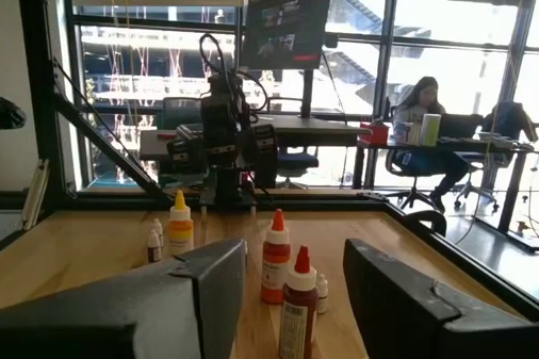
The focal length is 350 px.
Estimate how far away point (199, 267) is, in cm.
7.5
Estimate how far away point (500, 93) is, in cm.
369.6
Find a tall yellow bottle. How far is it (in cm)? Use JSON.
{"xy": [180, 225], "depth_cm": 47.9}
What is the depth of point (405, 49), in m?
3.49
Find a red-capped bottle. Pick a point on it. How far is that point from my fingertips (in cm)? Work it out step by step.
Where the fingertips would meet: pixel (299, 251), depth ≈ 10.9 cm
Red-capped bottle: pixel (300, 297), depth ≈ 31.9 cm
Forward = object depth - fingertip depth = 31.9 - 10.9 = 21.0 cm
Right of the fingertips ≈ 2.1 cm
Down from the fingertips ≈ 7.8 cm
Total distance = √(forward² + right² + down²) = √(21.0² + 2.1² + 7.8²) = 22.5 cm
